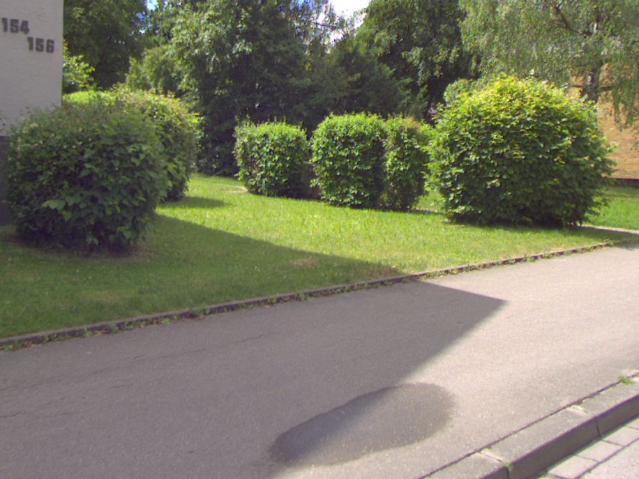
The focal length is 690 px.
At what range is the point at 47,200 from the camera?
21.8ft

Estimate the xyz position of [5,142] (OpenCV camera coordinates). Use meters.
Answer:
(-3.58, -1.04, 7.46)

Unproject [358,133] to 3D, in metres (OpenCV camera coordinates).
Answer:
(0.86, -2.31, 15.81)

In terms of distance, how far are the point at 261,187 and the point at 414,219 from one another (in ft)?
20.0

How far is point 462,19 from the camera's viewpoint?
96.2 feet

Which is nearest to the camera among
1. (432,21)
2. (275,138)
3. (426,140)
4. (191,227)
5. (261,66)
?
(191,227)

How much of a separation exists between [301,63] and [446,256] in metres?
20.4

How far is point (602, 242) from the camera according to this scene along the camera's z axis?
1148cm

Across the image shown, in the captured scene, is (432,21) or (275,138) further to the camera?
(432,21)

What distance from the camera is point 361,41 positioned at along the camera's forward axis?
34523mm

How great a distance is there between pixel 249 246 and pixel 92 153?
2.54 m

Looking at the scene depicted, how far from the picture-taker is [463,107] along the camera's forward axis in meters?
13.3

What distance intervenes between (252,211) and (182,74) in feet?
64.2

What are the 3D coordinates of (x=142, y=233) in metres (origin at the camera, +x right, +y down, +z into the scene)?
(-2.28, -0.06, 8.77)

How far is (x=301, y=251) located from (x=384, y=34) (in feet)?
88.9

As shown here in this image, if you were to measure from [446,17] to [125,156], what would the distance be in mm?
29208

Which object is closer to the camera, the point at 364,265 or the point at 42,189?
the point at 42,189

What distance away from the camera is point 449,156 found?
524 inches

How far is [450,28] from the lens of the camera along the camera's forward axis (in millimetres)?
32479

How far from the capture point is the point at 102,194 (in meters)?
7.03

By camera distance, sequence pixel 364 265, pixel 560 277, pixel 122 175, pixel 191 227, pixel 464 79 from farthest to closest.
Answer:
pixel 464 79 > pixel 191 227 > pixel 560 277 > pixel 364 265 > pixel 122 175

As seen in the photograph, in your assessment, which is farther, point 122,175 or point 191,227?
point 191,227

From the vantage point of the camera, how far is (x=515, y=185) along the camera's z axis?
12496mm
